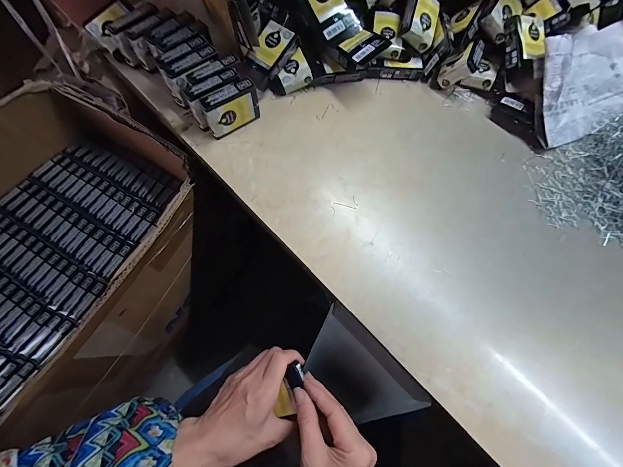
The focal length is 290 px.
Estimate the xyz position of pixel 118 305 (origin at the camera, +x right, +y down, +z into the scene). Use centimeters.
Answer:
(-26.3, 9.9, 40.1)

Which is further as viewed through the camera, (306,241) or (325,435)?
(306,241)

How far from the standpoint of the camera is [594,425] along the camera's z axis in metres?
0.30

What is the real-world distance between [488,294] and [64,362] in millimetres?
517

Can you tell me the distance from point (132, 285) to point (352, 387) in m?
0.32

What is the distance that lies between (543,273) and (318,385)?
0.31m

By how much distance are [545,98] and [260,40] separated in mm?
399

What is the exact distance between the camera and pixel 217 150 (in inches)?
15.87

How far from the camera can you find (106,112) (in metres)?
0.48

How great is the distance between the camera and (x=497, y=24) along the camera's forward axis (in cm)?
42.3

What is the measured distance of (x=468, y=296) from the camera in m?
0.35

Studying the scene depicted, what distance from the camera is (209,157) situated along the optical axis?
39.7cm

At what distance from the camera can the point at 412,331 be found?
336 mm

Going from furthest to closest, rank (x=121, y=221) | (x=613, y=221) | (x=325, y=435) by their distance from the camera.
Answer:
(x=121, y=221)
(x=613, y=221)
(x=325, y=435)

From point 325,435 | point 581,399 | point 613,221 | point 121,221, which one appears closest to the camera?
point 325,435

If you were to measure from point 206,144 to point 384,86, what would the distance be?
0.29 meters

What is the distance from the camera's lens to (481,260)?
36.5 centimetres

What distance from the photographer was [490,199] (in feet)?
1.29

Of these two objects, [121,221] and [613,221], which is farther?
[121,221]

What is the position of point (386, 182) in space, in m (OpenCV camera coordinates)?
(0.103, -0.070, 0.401)

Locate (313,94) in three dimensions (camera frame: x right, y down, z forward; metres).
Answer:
(0.003, -0.212, 0.447)

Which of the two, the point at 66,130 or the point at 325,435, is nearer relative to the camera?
the point at 325,435
